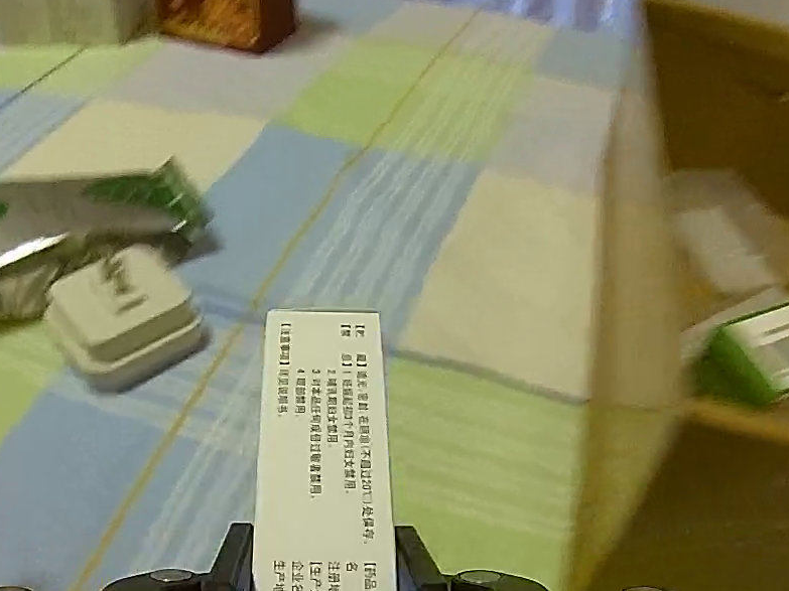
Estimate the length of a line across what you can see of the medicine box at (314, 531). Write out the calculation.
Actual size ~ 2.4 cm
Edges: (254, 531), (394, 531)
Size in the image = 394 - 254 = 140 px
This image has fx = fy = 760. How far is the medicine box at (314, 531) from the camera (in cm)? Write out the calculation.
Distance from the camera = focal length * actual size / size in the image = 760 * 2.4 / 140 = 13.0 cm
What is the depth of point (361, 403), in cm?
14.3
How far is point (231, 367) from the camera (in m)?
0.343
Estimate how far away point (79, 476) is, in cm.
30.1
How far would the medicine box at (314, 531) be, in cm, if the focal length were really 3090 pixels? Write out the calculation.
Distance from the camera = focal length * actual size / size in the image = 3090 * 2.4 / 140 = 53.0 cm
